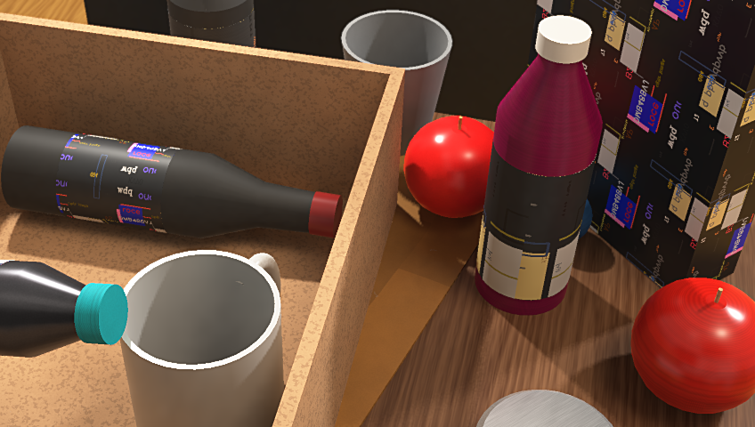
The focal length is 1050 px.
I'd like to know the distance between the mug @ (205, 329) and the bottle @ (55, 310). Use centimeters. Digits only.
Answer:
12.1
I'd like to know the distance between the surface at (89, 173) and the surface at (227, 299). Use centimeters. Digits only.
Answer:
17.6
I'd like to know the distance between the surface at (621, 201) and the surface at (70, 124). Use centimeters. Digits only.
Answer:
40.7
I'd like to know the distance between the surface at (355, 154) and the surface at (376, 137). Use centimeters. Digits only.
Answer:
10.4
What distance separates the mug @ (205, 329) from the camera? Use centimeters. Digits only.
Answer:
61.7
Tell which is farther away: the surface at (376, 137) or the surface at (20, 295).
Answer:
surface at (376, 137)
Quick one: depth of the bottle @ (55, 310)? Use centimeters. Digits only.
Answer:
51.1
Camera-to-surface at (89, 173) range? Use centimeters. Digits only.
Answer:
71.4
